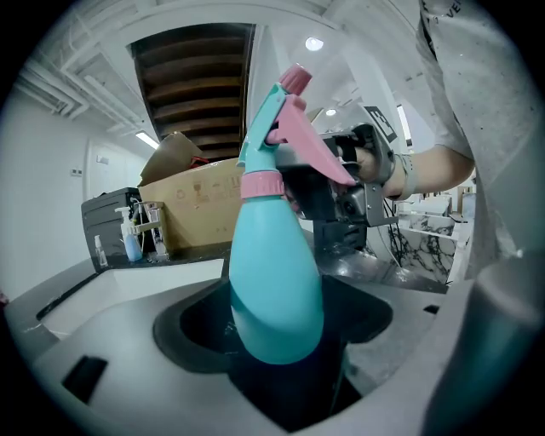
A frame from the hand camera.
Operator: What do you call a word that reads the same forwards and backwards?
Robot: A word that reads the same in both directions is called a palindrome.
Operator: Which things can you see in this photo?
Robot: There is a spray bottle, a cardboard box, some smaller bottles, a person's arm, a black device near the hand, and lights on the ceiling.
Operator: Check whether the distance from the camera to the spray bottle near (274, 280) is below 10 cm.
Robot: yes
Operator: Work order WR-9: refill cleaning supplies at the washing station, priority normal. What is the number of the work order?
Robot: WR-9
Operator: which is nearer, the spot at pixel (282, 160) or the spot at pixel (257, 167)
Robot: spot at pixel (257, 167)
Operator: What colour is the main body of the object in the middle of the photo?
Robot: Its main body is turquoise.
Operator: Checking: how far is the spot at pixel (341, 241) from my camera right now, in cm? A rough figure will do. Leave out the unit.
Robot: 96
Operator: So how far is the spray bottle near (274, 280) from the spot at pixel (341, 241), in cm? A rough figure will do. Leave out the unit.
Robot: 105
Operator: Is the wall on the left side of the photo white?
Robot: Yes, it is.
